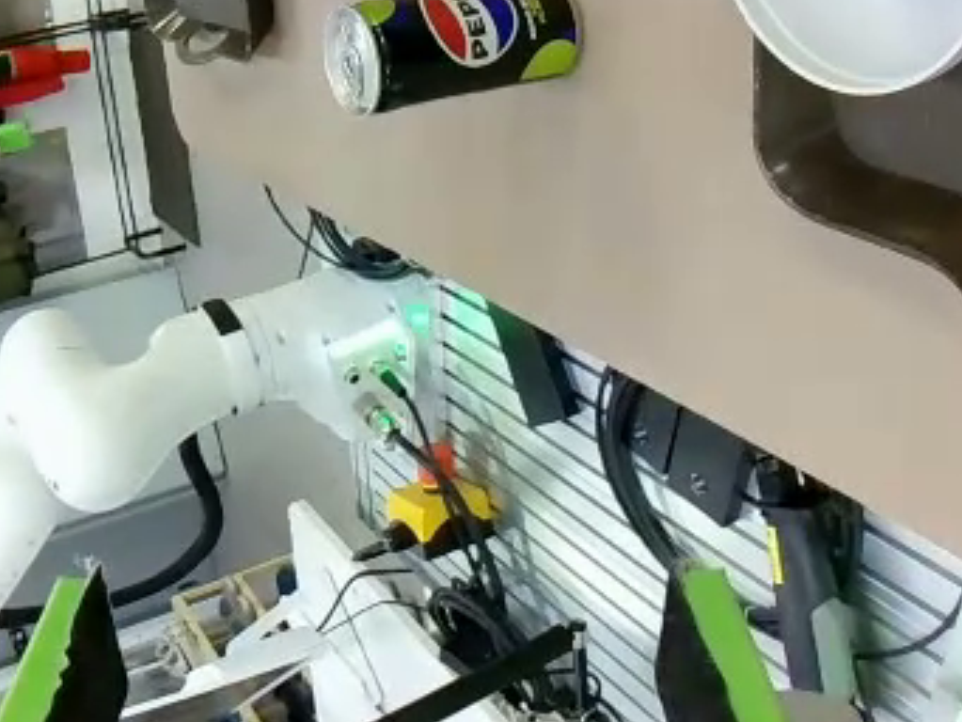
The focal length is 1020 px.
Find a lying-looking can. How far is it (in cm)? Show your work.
Location: (483, 38)
Edge pixels: (325, 66), (576, 15)
Size in pixels = √((576 - 325)² + (66 - 15)²) = 256 px
True size ≈ 12.4 cm
Distance = focal length × true size / size in pixels = 1020 × 12.4 / 256 = 49.4 cm
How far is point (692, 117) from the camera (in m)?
0.429
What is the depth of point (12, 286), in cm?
382.9
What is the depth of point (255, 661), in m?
1.073
